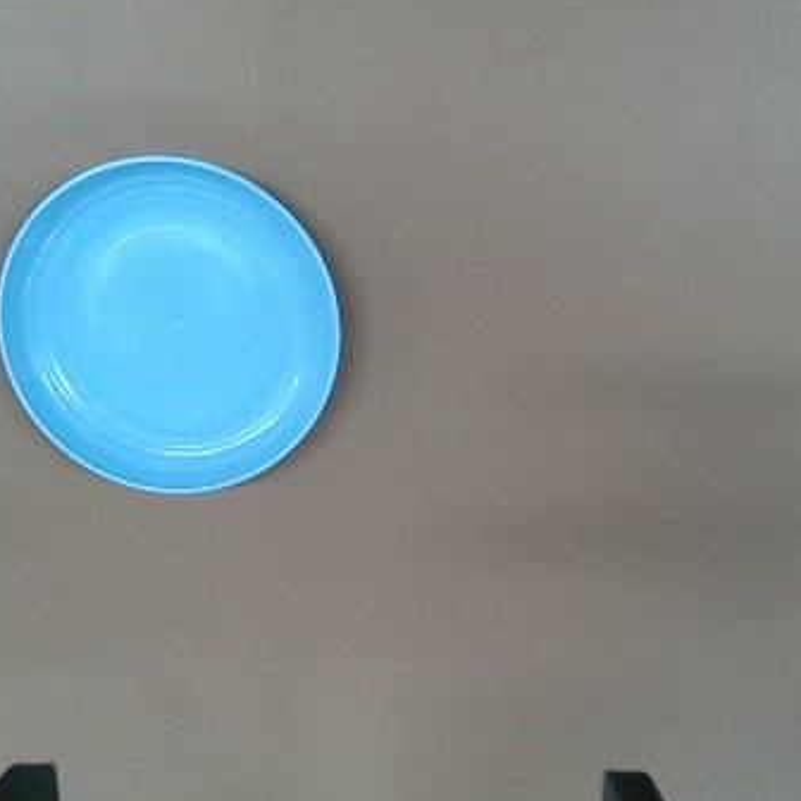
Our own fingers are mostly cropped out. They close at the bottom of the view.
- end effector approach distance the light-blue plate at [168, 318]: 15.9 inches.
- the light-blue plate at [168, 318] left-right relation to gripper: Left.
